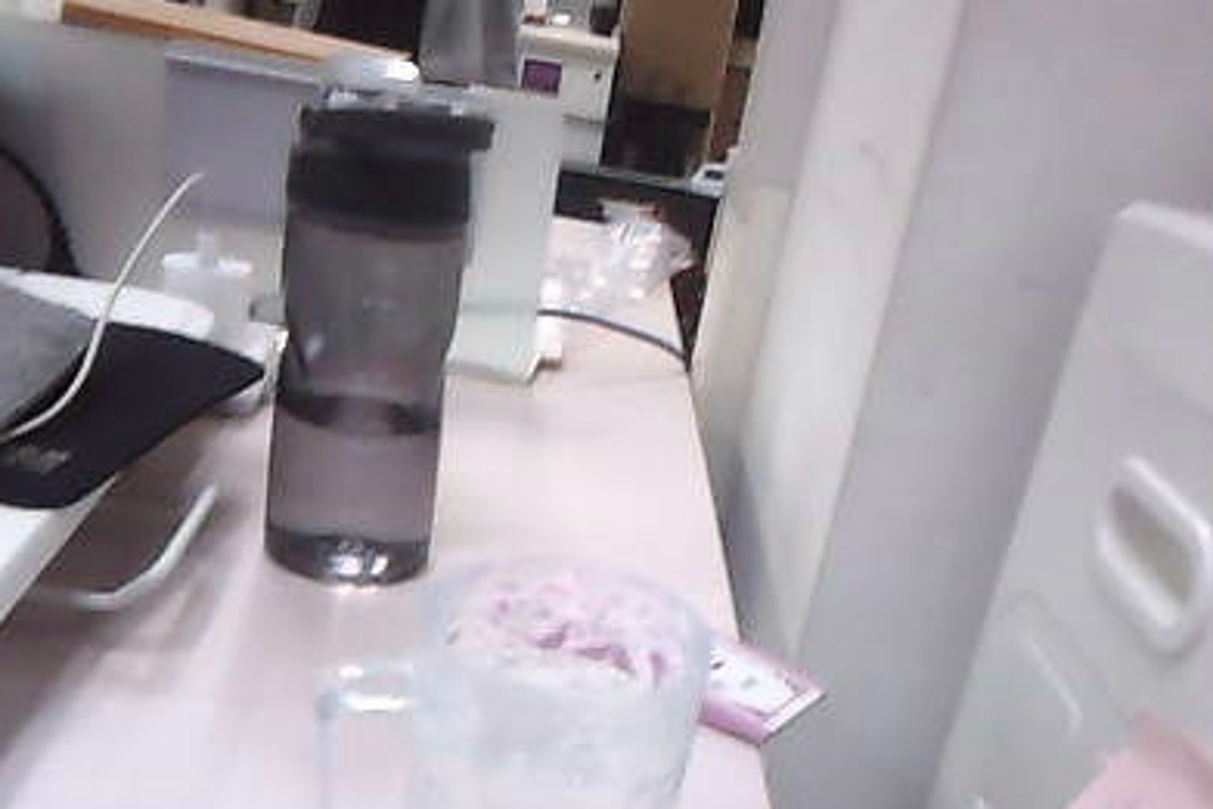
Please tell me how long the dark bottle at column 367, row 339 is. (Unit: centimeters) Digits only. 19.4
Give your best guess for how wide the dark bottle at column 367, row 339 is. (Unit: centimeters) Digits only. 6.6
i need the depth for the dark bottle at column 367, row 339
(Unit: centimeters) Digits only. 54.1
